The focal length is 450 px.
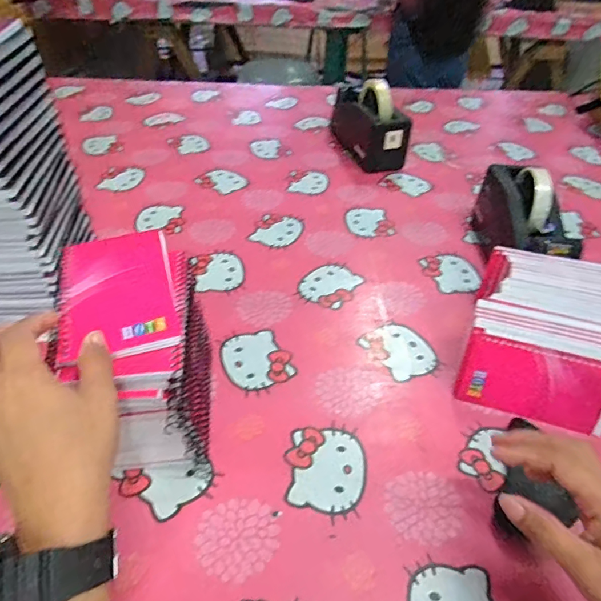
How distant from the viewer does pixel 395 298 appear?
578 mm

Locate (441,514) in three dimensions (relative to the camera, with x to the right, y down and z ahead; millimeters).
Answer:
(121, 184, 387)

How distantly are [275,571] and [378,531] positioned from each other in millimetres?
90

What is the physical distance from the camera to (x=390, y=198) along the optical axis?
750 millimetres

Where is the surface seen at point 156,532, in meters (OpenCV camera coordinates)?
(-0.118, 0.191, 0.370)

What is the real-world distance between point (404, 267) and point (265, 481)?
35.0cm

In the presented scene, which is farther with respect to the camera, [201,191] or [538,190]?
[201,191]

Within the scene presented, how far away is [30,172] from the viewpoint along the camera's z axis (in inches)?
16.42

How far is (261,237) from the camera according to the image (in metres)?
0.66

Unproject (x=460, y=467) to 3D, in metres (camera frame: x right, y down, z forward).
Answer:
(0.148, 0.154, 0.417)

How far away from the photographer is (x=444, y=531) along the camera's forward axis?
377mm

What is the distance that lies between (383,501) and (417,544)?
0.136ft

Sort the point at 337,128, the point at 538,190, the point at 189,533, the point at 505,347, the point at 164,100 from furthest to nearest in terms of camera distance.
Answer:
the point at 164,100 > the point at 337,128 > the point at 538,190 > the point at 505,347 > the point at 189,533

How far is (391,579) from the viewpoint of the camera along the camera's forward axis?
13.81 inches

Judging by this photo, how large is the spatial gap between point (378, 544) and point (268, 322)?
10.41 inches

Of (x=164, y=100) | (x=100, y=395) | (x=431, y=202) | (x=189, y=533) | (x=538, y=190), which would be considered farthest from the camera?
(x=164, y=100)

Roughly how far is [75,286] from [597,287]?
1.669 ft

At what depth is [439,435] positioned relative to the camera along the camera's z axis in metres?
0.44

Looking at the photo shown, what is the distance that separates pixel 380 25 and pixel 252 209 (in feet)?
4.76

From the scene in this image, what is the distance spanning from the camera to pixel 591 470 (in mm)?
294

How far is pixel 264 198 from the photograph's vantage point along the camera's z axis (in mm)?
736

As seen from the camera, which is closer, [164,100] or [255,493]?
[255,493]

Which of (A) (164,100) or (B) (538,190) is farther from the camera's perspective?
(A) (164,100)
